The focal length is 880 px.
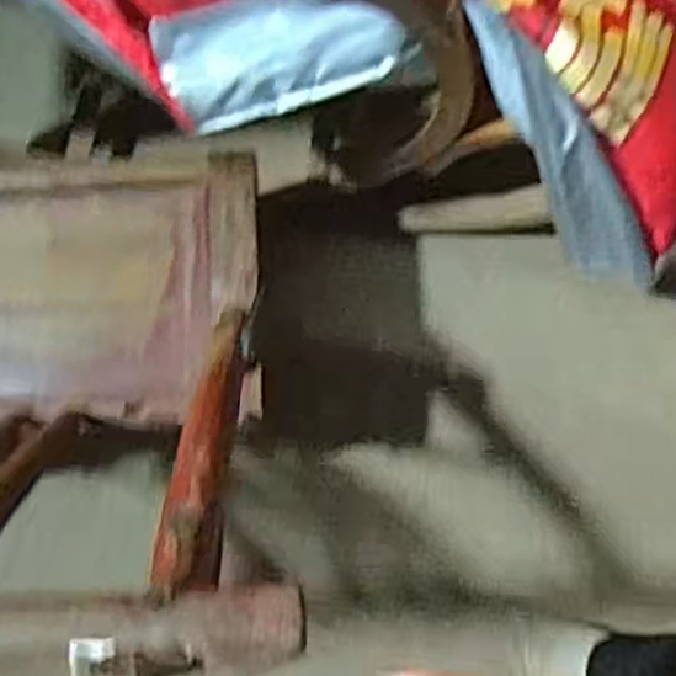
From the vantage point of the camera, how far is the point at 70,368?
829 millimetres

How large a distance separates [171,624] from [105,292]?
1.446 feet

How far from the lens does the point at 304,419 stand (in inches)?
43.44

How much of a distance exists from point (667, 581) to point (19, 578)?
2.627ft

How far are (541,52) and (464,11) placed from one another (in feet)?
0.23

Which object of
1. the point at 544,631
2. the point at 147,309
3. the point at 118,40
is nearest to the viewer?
the point at 118,40

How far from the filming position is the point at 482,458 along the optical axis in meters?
1.06

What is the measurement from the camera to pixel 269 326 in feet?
3.54

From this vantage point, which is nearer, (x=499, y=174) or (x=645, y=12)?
(x=645, y=12)

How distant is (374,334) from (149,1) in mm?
554

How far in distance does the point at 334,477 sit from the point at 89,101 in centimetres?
59.3

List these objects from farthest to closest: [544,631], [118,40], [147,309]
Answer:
[544,631] → [147,309] → [118,40]

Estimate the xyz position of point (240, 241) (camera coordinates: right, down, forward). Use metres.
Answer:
(-0.088, -0.089, 0.803)

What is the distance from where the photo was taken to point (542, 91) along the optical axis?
691 mm

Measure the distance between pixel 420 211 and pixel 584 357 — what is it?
11.91 inches

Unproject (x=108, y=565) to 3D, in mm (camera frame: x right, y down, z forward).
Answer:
(-304, 299, 1227)

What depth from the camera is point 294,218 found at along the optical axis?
1.07 metres

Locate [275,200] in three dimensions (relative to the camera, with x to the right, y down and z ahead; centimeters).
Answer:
(-7.5, -16.7, 105.3)

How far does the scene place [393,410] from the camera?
1108 mm

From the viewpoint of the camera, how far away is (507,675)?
999mm

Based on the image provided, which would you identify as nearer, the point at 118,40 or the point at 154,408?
the point at 118,40

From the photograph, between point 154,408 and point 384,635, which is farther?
point 384,635

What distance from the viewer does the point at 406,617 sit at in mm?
1013
